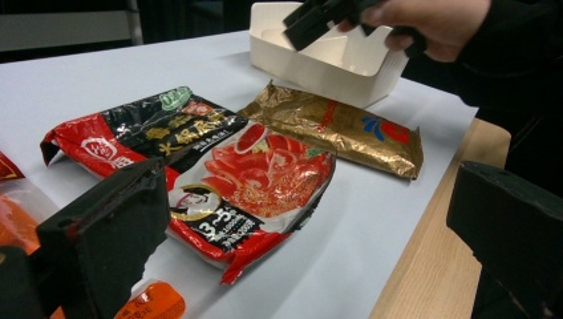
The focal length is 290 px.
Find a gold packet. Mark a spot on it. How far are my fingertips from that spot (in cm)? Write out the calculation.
Where the fingertips would meet: pixel (306, 178), depth ~ 11.4 cm
Gold packet: pixel (332, 129), depth ~ 30.5 cm
Ahead = object depth - fingertip depth = 30.5 - 11.4 = 19.1 cm
Right of the fingertips ~ 4.4 cm
Down from the fingertips ~ -3.9 cm
Straight-line distance = sqrt(ahead**2 + right**2 + down**2) = sqrt(19.1**2 + 4.4**2 + (-3.9)**2) = 20.0 cm
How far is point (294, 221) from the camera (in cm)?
18.2
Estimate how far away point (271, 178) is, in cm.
21.5
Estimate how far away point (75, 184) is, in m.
0.220
